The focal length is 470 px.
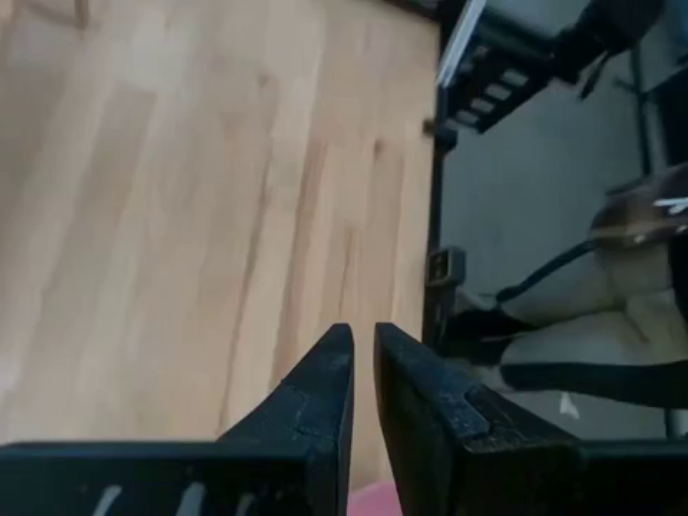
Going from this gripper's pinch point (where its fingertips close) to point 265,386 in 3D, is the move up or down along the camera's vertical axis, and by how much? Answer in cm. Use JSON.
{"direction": "down", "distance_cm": 11.8}

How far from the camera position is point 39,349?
16.37 inches

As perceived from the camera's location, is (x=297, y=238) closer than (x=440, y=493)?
No

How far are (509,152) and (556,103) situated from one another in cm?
45.5

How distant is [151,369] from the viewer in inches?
17.77

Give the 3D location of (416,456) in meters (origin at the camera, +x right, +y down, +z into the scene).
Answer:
(0.011, 0.031, 0.073)

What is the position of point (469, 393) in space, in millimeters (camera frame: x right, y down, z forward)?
(18, 20, 69)

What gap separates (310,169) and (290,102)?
3.82 inches

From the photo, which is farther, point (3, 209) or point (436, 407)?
point (3, 209)

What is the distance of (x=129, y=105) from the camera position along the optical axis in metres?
0.515

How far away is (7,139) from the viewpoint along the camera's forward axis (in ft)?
1.486

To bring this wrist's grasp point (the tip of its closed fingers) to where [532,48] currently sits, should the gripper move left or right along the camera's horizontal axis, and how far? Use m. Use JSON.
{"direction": "right", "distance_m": 0.328}

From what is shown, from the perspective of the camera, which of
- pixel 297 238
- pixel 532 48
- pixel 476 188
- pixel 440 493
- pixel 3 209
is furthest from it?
pixel 476 188

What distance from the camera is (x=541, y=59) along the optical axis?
0.830 metres

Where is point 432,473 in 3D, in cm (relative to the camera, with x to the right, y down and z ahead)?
(1.2, 3.1, 6.6)

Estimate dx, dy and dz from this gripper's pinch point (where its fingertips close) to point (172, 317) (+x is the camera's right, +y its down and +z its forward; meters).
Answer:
(-0.183, 0.042, 0.364)

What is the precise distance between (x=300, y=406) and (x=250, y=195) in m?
0.504

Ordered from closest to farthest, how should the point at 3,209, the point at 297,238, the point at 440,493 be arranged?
the point at 440,493, the point at 3,209, the point at 297,238

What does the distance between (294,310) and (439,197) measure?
0.277 meters

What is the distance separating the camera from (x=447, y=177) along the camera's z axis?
704 mm

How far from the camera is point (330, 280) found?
0.560 m

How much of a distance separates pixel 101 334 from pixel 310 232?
0.840ft

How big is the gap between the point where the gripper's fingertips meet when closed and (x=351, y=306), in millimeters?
454

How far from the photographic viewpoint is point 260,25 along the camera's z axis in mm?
622

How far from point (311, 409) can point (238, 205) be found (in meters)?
0.497

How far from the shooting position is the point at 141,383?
44.4 centimetres
